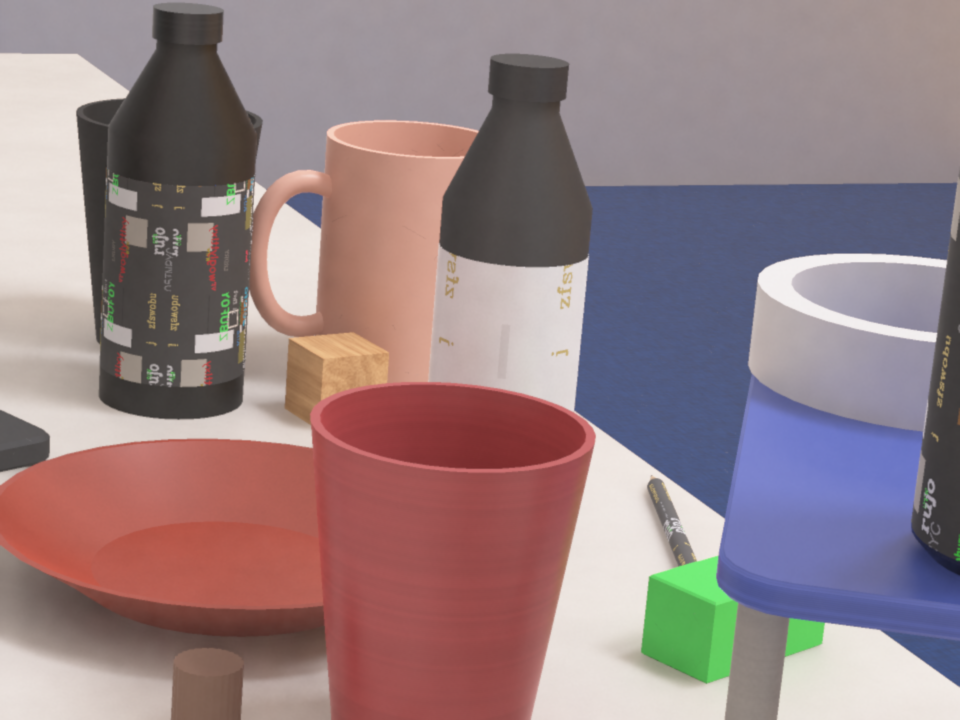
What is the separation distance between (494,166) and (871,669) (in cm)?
23.2

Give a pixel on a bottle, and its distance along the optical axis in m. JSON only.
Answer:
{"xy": [178, 229], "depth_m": 1.024}

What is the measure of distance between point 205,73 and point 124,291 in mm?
100

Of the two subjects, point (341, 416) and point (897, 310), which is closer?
point (897, 310)

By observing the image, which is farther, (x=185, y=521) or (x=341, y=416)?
(x=185, y=521)

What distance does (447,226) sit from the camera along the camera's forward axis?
0.923 metres

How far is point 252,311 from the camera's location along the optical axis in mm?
1224

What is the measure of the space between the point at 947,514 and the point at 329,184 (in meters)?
0.602

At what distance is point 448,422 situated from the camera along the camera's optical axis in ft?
2.542

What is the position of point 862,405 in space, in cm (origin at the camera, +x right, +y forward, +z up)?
(9.9, 62.7, -1.2)

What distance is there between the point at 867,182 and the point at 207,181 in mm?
4333

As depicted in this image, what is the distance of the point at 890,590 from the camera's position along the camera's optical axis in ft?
1.683

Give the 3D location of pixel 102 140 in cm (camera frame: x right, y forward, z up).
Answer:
(-17.1, 110.0, 10.0)

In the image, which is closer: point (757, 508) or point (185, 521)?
point (757, 508)

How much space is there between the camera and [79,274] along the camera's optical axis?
4.154ft

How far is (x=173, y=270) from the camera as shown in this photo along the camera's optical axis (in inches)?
40.50

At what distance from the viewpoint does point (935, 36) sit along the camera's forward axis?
5195 mm

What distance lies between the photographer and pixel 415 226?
3.513ft
